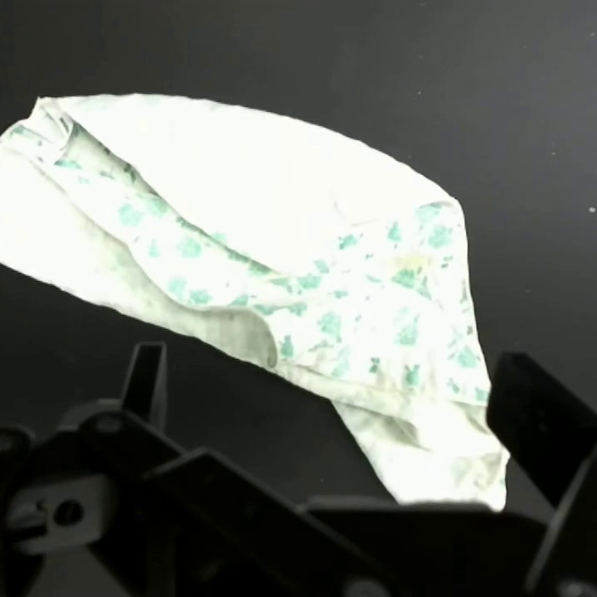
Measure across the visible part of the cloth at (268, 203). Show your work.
Physical size: about 12.9 cm
Opposite edges: (193, 336), (313, 125)
Size in pixels = sqrt((313 - 193)^2 + (336 - 125)^2) = 243 px
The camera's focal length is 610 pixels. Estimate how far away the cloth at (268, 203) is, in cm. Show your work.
Distance = focal length * physical size / size in pixels = 610 * 12.9 / 243 = 32.4 cm
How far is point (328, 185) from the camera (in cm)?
31.4
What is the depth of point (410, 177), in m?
0.311
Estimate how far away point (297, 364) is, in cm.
31.4
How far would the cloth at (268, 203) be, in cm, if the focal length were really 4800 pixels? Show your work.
Distance = focal length * physical size / size in pixels = 4800 * 12.9 / 243 = 254.8 cm
